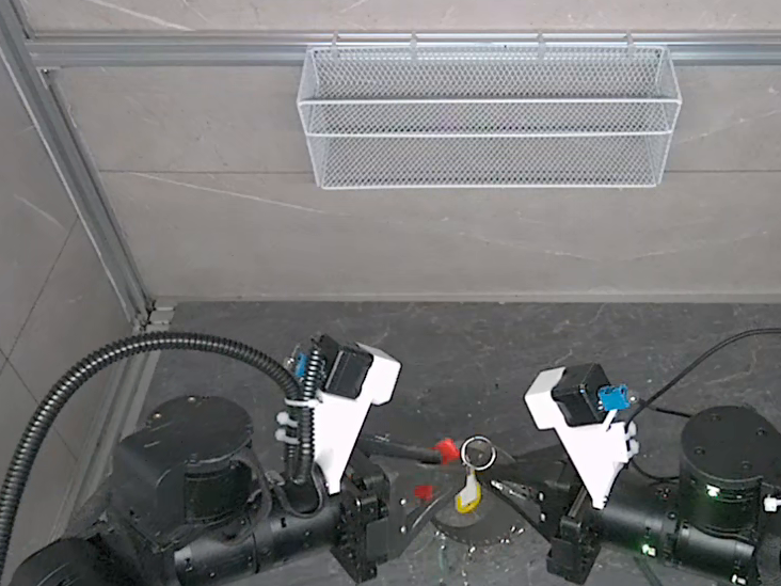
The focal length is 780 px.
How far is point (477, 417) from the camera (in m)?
1.091
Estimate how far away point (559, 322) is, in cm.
120.7
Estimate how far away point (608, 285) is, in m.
1.256
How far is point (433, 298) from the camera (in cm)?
123.4
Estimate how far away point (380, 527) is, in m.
0.496
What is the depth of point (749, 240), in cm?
117.5
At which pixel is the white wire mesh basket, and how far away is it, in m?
(596, 124), 0.900 m
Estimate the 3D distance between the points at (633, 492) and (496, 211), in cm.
69.6
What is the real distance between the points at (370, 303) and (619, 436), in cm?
78.6
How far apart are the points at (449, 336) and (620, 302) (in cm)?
27.8
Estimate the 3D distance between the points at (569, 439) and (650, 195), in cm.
71.3
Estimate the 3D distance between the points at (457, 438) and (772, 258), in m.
0.571
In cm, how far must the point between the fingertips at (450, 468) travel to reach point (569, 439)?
10.5
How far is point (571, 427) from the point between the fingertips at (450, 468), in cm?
11.0
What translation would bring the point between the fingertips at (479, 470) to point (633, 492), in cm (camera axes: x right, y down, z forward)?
10.3, 0.6, -6.7
